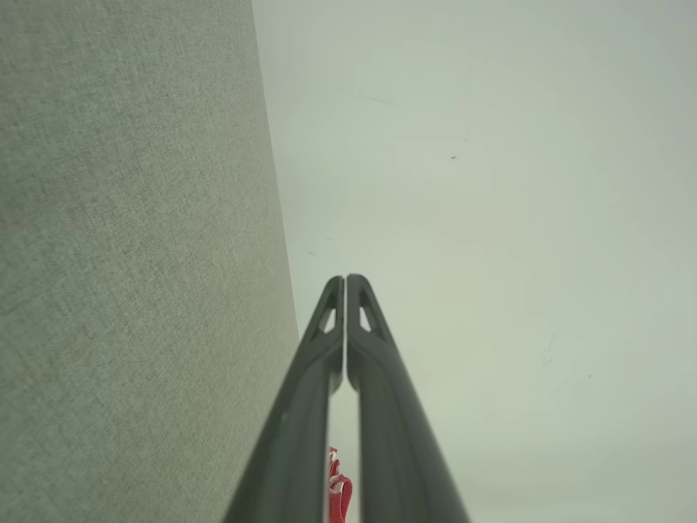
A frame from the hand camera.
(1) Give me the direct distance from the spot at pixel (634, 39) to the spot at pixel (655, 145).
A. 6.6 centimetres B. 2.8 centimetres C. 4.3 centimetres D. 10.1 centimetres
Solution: D
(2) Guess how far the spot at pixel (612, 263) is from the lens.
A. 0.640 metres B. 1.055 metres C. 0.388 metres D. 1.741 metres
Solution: C
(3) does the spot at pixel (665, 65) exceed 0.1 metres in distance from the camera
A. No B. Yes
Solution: B
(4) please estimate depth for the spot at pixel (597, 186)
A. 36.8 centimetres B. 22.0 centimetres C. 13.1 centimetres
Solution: A
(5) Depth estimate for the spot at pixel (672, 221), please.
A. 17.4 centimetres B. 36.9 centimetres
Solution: B
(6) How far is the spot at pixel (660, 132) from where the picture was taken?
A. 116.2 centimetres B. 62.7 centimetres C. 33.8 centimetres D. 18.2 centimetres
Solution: C
